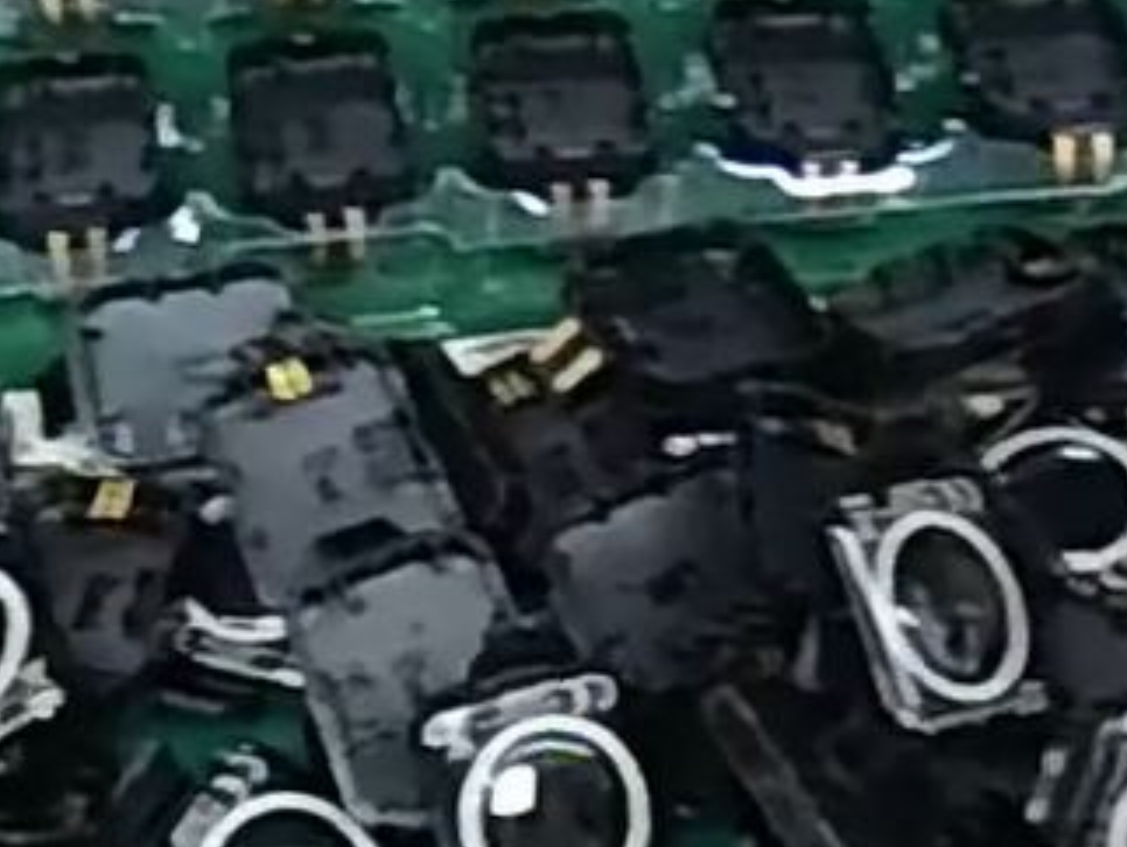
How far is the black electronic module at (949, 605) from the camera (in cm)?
32.1
